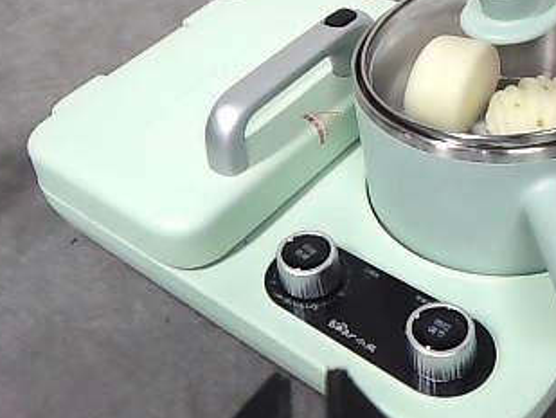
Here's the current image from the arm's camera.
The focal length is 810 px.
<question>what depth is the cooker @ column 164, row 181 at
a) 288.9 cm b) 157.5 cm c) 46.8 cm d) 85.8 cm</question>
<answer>c</answer>
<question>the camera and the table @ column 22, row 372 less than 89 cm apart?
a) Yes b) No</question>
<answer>a</answer>
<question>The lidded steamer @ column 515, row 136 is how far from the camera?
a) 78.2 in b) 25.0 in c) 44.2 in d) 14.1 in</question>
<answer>d</answer>
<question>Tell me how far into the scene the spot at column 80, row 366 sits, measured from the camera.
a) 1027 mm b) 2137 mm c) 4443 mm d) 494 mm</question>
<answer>d</answer>
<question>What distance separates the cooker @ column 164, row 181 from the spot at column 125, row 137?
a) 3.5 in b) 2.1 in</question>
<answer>b</answer>
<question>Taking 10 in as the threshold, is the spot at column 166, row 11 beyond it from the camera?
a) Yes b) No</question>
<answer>a</answer>
